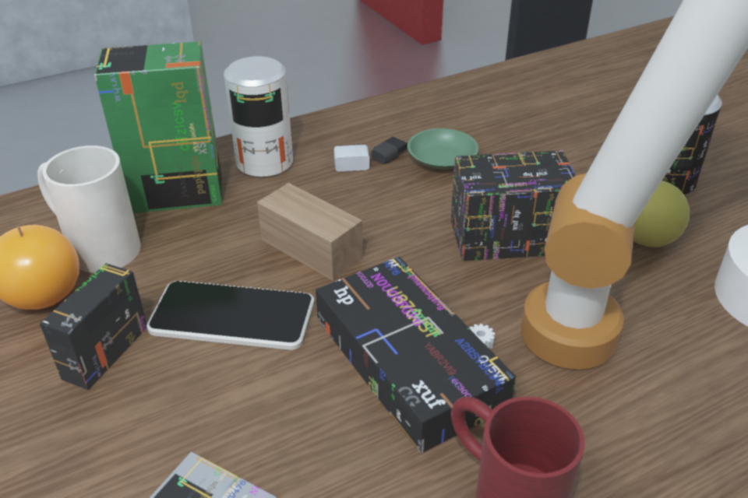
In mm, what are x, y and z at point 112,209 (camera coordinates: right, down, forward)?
(-246, -37, 732)

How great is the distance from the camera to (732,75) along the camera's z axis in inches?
42.58

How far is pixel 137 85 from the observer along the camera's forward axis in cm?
74.8

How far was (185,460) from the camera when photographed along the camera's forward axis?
0.58 m

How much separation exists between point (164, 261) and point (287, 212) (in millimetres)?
136

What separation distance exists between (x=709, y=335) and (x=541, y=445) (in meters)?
0.23

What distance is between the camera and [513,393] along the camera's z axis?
64.4 centimetres

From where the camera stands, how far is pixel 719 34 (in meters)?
0.47

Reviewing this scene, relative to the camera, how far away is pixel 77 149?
74.9 cm

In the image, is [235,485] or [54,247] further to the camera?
[54,247]

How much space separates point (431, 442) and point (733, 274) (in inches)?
12.77

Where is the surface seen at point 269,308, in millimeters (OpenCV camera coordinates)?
(-96, 54, 712)

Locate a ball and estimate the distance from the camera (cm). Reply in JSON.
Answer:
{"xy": [662, 217], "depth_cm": 74.6}

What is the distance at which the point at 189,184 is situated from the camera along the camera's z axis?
82.7 centimetres

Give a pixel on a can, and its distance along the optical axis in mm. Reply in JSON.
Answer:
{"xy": [259, 116], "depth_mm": 837}

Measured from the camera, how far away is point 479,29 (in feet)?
9.89

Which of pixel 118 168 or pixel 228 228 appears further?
pixel 228 228

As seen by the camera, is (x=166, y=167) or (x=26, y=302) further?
(x=166, y=167)

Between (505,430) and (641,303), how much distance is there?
0.24m
